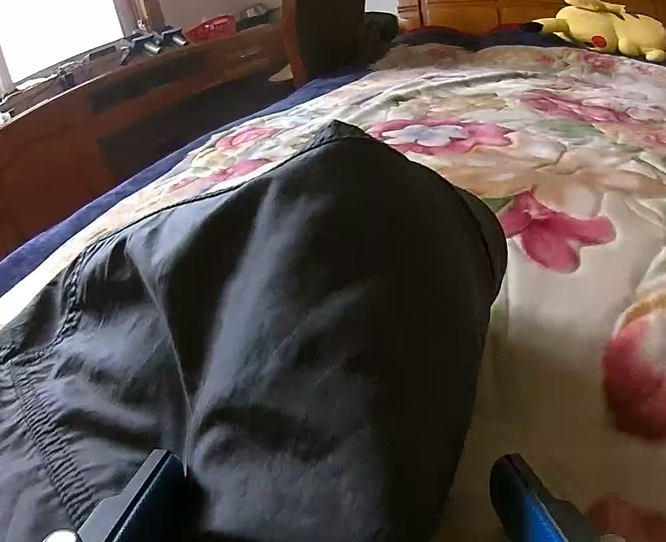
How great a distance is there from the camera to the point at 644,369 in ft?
0.503

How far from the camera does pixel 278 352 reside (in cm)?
10.0

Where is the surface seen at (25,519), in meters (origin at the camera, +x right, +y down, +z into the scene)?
(-0.110, 0.082, 0.097)

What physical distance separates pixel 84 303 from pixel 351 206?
0.451 ft

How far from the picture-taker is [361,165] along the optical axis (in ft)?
0.385

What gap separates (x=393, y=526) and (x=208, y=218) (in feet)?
0.335

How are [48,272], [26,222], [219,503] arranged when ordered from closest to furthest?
[219,503] → [48,272] → [26,222]

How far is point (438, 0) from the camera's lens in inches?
48.31

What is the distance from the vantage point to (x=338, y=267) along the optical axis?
10.6 cm

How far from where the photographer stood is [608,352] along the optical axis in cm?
16.7

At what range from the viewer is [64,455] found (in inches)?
4.66

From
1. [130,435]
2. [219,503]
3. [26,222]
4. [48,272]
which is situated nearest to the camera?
[219,503]

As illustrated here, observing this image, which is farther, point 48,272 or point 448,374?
point 48,272

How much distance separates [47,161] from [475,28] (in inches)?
54.86

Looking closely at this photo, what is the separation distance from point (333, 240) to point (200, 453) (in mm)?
65

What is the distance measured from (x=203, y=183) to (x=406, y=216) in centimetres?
41.0

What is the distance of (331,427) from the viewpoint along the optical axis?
0.090 m

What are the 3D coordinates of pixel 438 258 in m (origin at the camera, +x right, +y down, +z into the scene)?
(0.030, -0.004, 0.116)

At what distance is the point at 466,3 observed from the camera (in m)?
1.192

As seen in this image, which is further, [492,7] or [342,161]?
[492,7]

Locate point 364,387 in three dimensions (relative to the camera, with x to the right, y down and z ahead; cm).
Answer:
(0.7, 2.7, 9.3)

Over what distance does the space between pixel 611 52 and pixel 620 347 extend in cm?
128.7

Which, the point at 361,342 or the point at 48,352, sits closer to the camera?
the point at 361,342
